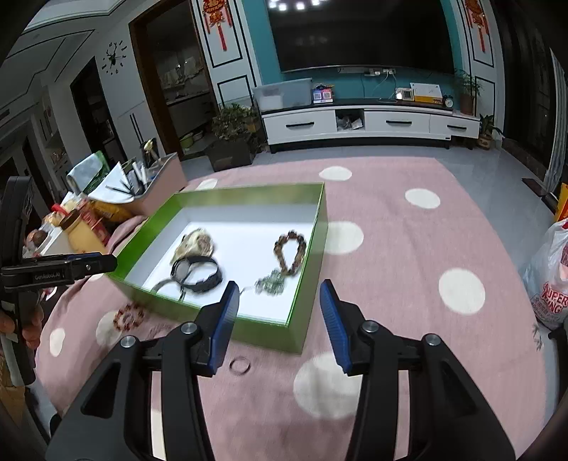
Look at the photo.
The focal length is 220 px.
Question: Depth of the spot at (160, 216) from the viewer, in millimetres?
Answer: About 340 millimetres.

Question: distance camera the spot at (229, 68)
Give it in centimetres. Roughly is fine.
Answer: About 161 centimetres.

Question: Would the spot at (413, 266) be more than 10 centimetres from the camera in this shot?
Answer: Yes.

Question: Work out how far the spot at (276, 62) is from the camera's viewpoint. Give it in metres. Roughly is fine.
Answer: About 1.54 metres.

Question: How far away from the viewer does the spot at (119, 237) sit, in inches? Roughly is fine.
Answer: About 16 inches.

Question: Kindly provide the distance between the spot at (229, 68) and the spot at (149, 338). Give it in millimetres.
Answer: About 2189 millimetres.

